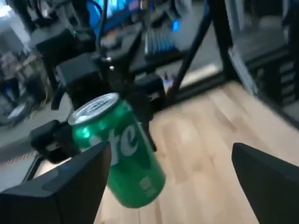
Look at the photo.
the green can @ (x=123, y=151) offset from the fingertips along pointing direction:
0.072 m
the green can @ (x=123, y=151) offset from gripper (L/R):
0.038 m left
